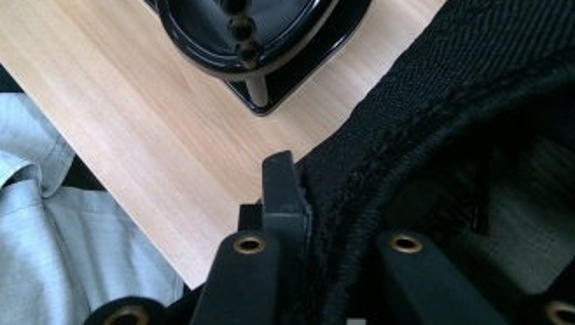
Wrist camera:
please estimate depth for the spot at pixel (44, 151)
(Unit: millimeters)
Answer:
About 400 millimeters.
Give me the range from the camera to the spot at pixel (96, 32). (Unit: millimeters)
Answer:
Looks like 374 millimeters.
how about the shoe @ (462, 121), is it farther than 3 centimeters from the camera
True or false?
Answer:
True
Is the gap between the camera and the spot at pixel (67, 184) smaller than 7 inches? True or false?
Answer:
False
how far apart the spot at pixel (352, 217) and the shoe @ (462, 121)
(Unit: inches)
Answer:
About 1.1 inches.
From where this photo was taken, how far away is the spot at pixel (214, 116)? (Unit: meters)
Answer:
About 0.359 meters from the camera.
